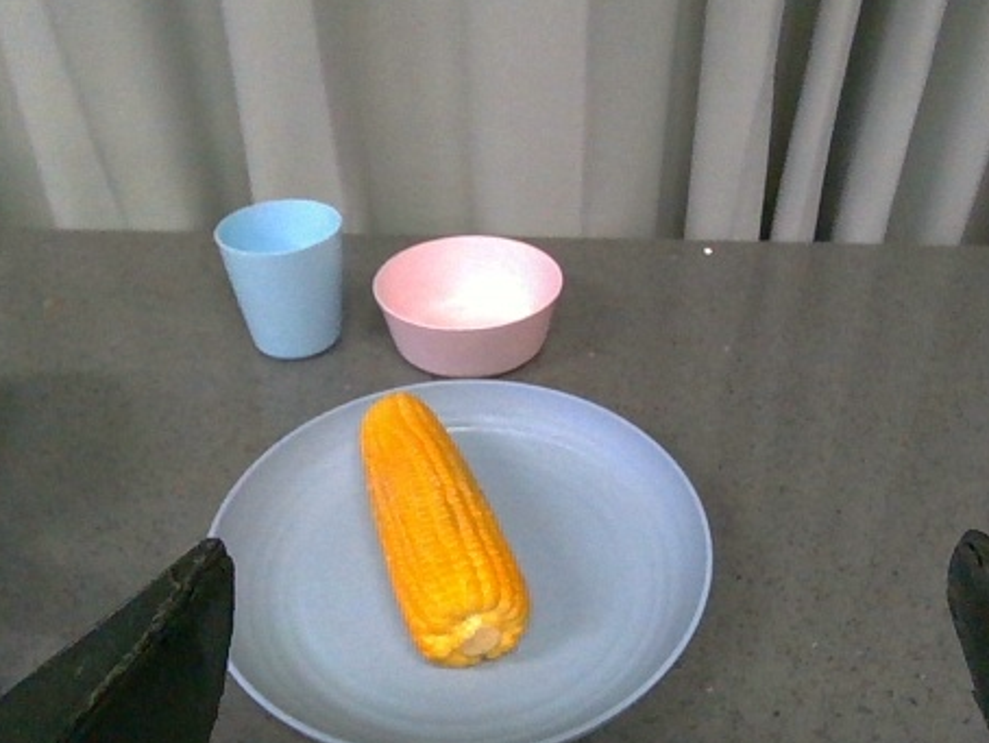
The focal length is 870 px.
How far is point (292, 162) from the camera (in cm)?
67.4
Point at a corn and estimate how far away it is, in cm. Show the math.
Pixel: (456, 574)
Endpoints: (385, 549), (488, 508)
Size in pixels = sqrt((488 - 385)^2 + (549 - 508)^2) = 111 px
True size: about 4.7 cm
Distance = focal length * true size / size in pixels = 870 * 4.7 / 111 = 36.8 cm
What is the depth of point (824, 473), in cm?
46.8
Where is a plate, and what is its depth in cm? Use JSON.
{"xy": [600, 513], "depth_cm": 43.2}
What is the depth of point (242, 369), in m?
0.555
